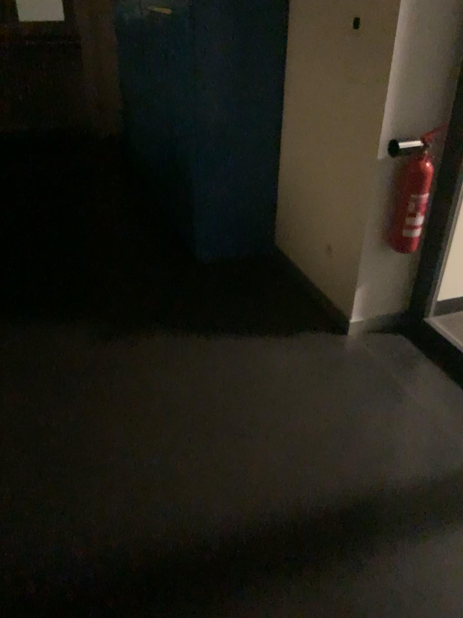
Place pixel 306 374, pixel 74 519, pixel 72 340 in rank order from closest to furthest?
1. pixel 74 519
2. pixel 306 374
3. pixel 72 340

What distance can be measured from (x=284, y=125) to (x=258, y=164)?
259 millimetres

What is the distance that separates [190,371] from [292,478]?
70cm

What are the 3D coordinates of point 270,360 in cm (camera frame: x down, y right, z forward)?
(26, 18, 233)

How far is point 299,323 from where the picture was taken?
2568mm

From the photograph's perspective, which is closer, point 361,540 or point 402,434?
point 361,540

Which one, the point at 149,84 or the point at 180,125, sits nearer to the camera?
the point at 180,125

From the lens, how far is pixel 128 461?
1.82 metres

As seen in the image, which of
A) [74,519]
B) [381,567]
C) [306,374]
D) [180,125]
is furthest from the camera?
[180,125]

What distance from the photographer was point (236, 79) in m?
2.67

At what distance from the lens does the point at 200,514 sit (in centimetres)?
164

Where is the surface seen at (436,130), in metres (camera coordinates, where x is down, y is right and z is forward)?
(-0.71, 0.85, 2.13)

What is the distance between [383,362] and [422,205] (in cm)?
71

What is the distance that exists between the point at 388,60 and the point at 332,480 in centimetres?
153

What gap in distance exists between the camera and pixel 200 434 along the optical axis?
6.35 feet

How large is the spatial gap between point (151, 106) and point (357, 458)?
101 inches

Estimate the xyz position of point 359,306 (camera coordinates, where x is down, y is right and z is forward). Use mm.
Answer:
(21, 619, 2490)

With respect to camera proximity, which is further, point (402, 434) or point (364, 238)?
point (364, 238)

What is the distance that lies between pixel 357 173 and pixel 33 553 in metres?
1.85

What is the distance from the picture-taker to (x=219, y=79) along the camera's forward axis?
263 centimetres

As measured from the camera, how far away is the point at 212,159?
111 inches

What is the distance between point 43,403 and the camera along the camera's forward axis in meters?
2.07

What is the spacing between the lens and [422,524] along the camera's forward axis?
1616mm
